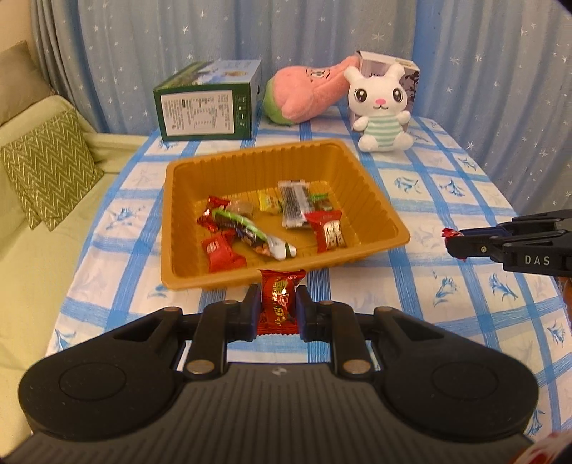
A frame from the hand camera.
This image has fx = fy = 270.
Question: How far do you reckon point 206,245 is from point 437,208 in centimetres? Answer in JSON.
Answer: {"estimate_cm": 37.8}

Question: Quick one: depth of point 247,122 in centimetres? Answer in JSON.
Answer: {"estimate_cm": 50.2}

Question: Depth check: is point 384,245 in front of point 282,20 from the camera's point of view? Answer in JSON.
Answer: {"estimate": true}

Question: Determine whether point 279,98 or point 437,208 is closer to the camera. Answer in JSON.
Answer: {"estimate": "point 437,208"}

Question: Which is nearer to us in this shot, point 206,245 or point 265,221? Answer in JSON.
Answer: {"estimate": "point 206,245"}

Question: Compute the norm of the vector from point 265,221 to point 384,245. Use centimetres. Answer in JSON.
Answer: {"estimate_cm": 16.8}

